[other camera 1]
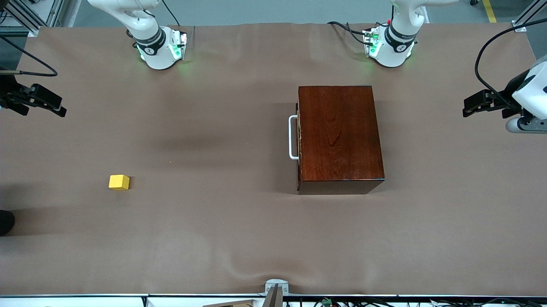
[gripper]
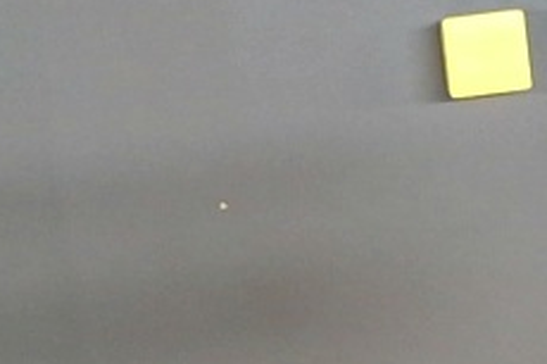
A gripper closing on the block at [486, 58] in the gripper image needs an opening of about 2.1 in.
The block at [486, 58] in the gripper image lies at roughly 22.4 in from the camera.
